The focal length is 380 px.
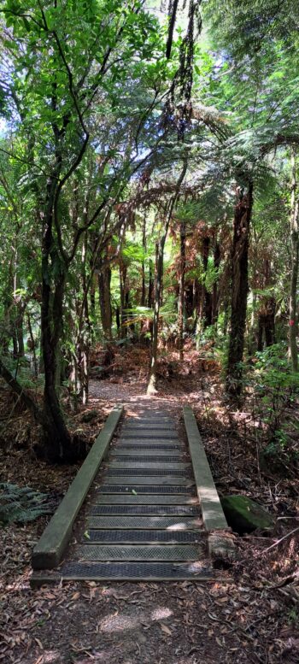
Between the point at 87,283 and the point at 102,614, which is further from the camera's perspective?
the point at 87,283

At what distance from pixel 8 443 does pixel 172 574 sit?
152 inches

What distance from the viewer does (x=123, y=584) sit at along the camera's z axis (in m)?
2.75

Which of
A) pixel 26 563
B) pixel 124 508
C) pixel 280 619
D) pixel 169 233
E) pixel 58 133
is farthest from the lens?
pixel 169 233

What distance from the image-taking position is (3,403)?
21.8 ft

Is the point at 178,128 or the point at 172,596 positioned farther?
the point at 178,128

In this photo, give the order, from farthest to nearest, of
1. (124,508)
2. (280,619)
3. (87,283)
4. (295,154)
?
1. (295,154)
2. (87,283)
3. (124,508)
4. (280,619)

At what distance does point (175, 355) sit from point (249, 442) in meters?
6.10

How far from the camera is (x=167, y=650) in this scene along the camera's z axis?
2195 mm

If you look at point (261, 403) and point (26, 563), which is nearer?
point (26, 563)

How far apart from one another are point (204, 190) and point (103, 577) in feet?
19.8

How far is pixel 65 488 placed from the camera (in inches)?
193

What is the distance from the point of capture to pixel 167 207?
917 centimetres

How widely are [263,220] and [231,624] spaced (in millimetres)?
12373

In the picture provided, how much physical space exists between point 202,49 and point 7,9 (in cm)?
680

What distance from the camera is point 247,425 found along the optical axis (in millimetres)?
6328

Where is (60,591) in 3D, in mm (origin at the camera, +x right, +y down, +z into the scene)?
(-633, 1842, 2691)

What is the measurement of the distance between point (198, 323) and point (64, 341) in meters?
9.30

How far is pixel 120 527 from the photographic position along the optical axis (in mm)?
3514

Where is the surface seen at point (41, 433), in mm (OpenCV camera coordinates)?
(-1592, 1497, 5590)

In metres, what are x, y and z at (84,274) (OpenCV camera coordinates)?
(-1.28, -1.12, 7.41)

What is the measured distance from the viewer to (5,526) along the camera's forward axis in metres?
3.79

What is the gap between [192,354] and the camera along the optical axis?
11.7m
